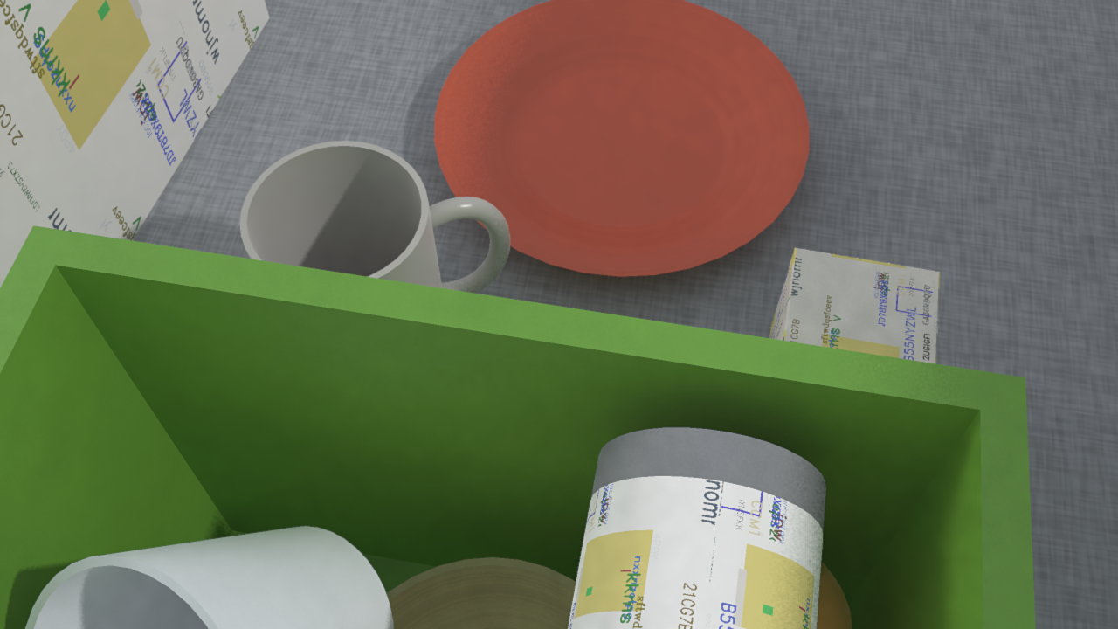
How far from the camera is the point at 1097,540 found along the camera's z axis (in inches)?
20.75

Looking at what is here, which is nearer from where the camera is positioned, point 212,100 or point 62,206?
point 62,206

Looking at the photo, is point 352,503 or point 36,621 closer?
point 36,621

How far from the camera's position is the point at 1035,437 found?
0.555 metres

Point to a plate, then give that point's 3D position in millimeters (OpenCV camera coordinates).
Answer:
(624, 134), at (37, -104, 654)

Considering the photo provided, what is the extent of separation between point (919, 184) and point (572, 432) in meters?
0.348

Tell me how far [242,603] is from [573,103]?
1.366ft

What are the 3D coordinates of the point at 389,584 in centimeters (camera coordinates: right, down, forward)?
(-7.7, 12.2, 51.4)

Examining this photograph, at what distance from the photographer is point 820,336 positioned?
0.502 meters

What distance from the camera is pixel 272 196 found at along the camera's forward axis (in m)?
0.512

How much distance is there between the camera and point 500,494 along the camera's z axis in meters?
0.432

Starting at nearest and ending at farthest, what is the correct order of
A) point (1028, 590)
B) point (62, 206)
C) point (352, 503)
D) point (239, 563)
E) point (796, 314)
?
point (1028, 590), point (239, 563), point (352, 503), point (796, 314), point (62, 206)

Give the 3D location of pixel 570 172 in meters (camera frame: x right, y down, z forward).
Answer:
(0.007, -0.080, 0.639)

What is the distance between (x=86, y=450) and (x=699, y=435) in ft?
0.678

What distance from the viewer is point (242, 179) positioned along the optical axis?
0.642 metres

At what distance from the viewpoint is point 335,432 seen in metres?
0.411

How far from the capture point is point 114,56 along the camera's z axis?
22.07 inches

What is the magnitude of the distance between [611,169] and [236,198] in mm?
211
